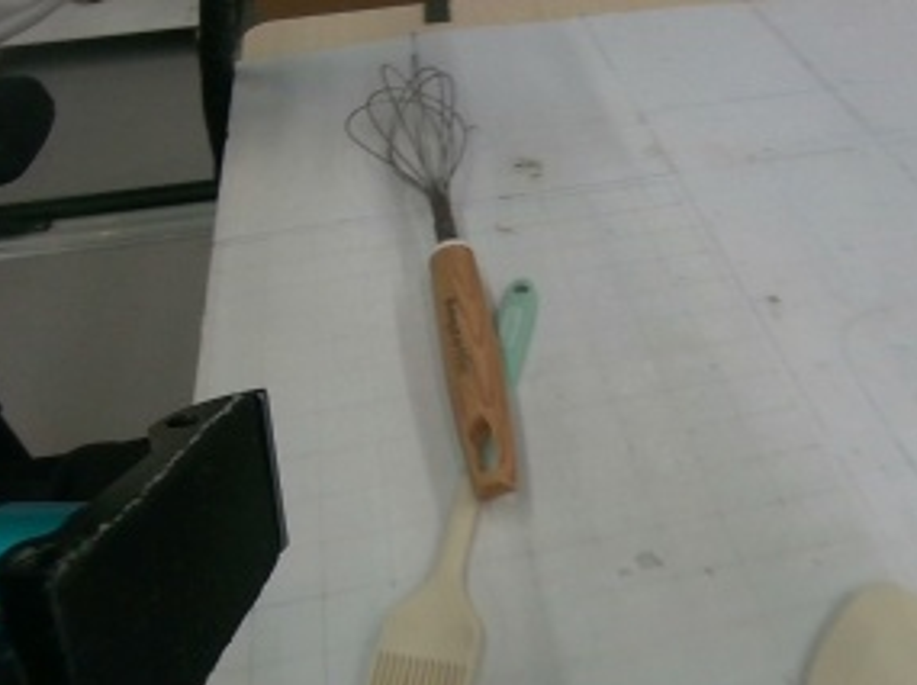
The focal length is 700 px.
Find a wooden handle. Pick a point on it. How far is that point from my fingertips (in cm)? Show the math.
Where the fingertips would meet: pixel (593, 424), depth ~ 11.2 cm
Wooden handle: pixel (474, 358), depth ~ 26.8 cm
Ahead = object depth - fingertip depth = 26.8 - 11.2 = 15.6 cm
Right of the fingertips ~ -3.3 cm
Down from the fingertips ~ -1.6 cm
Total distance = sqrt(ahead**2 + right**2 + down**2) = sqrt(15.6**2 + (-3.3)**2 + (-1.6)**2) = 16.0 cm
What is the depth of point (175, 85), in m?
1.68
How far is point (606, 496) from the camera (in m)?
0.26
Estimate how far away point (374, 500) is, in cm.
25.9
